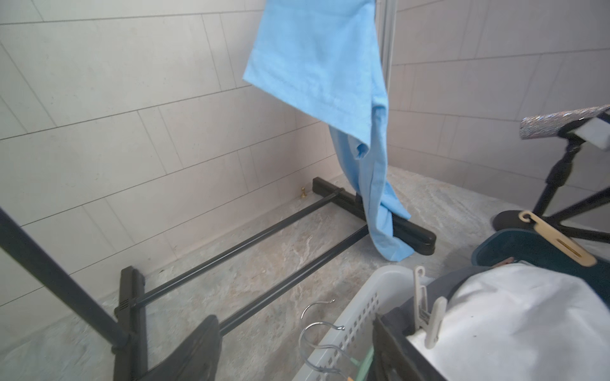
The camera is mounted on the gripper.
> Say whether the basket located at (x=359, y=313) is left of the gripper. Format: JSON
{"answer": false}
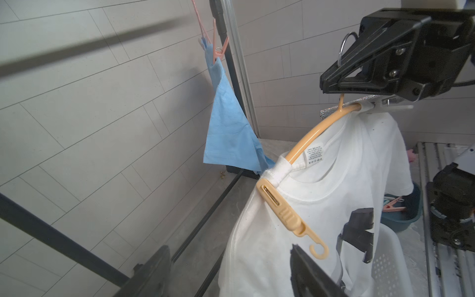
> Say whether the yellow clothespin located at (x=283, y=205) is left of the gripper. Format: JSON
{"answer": false}
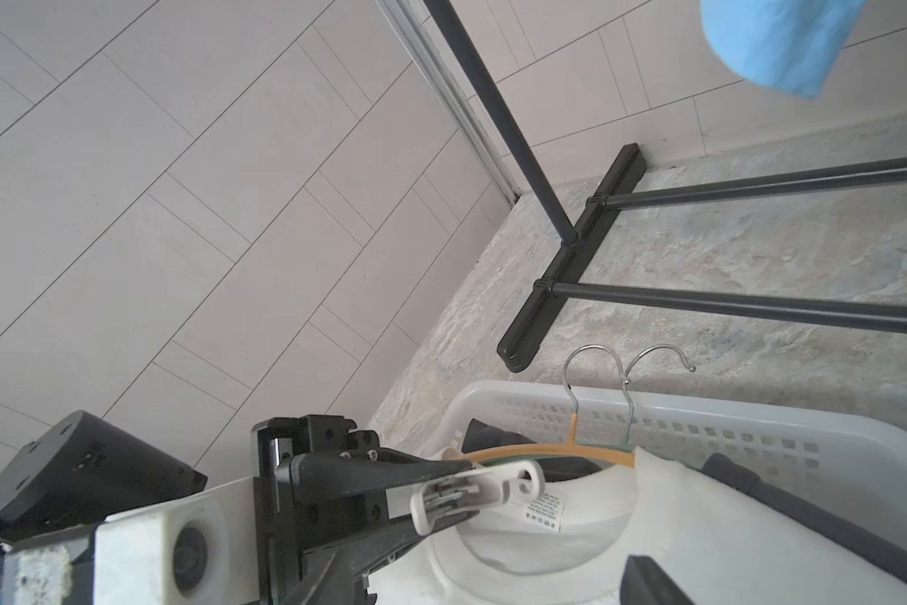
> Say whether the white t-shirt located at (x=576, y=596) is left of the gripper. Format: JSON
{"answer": false}
